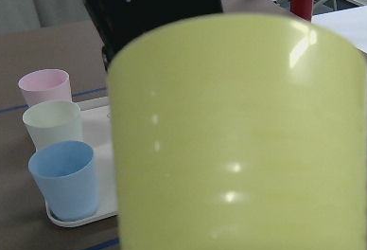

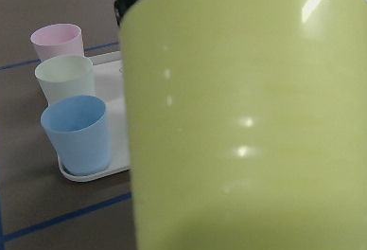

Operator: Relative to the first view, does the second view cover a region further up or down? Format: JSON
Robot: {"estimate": "down"}
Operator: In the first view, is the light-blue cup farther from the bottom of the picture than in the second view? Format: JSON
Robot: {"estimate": "no"}
